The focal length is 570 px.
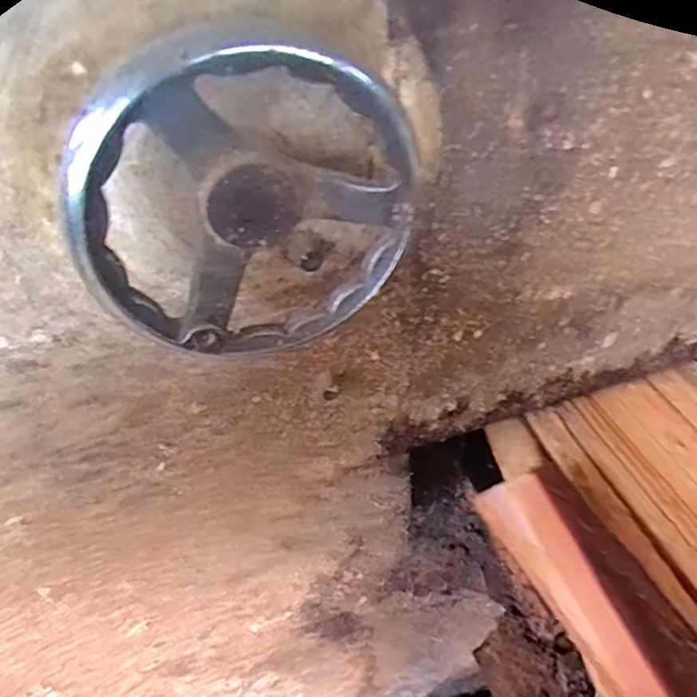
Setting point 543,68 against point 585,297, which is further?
point 585,297

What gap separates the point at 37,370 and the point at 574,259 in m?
0.38

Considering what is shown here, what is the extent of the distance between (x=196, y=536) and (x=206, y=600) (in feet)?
0.38

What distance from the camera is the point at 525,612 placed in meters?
0.54

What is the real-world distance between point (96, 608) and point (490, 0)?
56.3 cm

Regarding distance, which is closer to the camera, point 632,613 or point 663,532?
point 632,613

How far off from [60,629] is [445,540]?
38.9cm

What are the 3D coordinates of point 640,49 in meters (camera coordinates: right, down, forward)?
(0.170, -0.174, 0.329)

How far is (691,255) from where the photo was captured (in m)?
0.46

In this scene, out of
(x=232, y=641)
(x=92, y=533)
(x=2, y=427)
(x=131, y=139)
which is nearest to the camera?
(x=131, y=139)

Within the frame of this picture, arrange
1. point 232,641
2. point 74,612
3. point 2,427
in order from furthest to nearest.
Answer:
point 232,641, point 74,612, point 2,427

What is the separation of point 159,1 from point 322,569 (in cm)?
53.9

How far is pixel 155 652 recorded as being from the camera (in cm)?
61.2

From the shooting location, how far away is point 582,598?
0.40 meters

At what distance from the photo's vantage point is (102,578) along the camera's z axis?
1.620 feet

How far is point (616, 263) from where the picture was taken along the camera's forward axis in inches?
17.38

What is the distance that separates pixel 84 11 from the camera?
0.24 m

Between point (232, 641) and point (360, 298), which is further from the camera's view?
point (232, 641)

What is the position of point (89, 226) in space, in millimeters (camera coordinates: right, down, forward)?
(-107, -51, 235)

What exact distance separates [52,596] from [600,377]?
1.741 feet

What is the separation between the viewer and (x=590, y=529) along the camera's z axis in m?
0.43

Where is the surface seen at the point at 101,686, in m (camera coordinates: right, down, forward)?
(-0.270, 0.370, 0.621)

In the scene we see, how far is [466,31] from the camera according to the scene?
0.959ft
